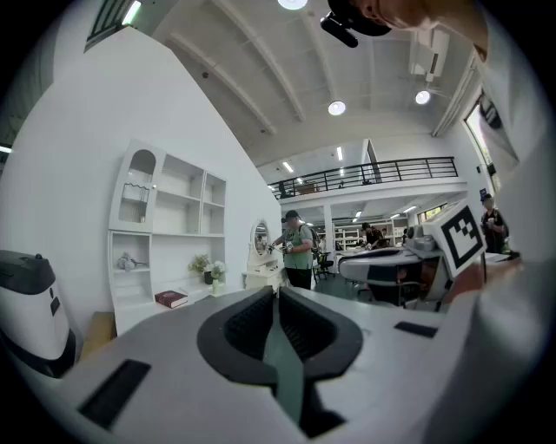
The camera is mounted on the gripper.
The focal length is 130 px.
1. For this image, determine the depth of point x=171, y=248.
Around 102.2 centimeters
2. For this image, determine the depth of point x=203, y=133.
Around 137.0 centimeters
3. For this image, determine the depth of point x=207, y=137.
Around 142.4 centimeters
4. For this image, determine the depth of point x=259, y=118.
Around 435.6 centimeters
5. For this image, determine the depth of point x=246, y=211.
Around 205.0 centimeters
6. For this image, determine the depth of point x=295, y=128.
Around 493.7 centimeters
